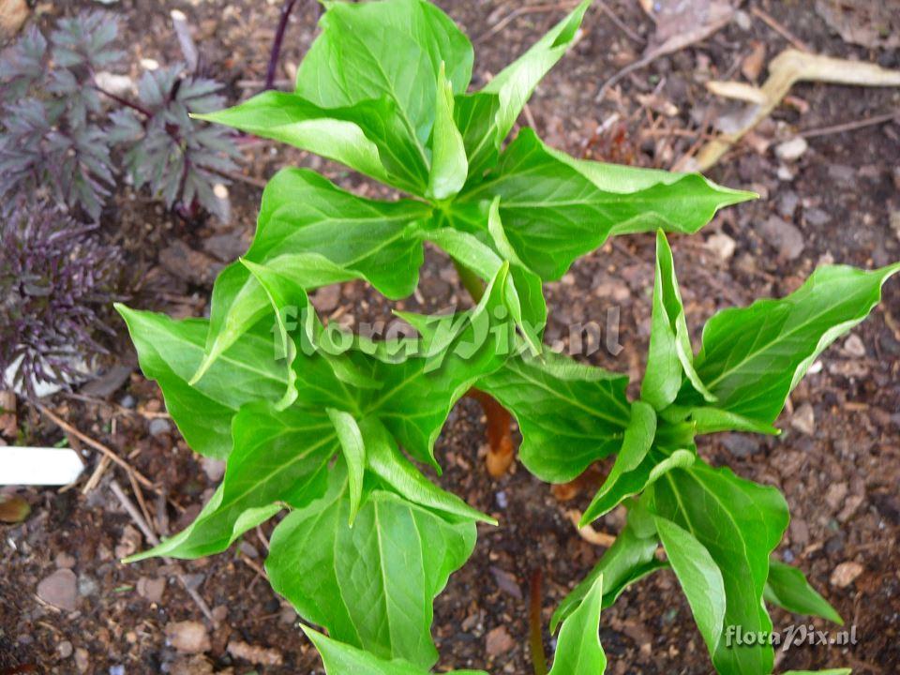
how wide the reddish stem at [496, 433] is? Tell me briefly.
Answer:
roughly 0.009 meters
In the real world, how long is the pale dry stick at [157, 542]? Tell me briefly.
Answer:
Maybe 0.066 meters.
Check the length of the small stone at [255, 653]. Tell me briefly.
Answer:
Approximately 0.020 meters.
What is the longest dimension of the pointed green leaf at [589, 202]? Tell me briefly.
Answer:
Around 0.086 meters, longest side.
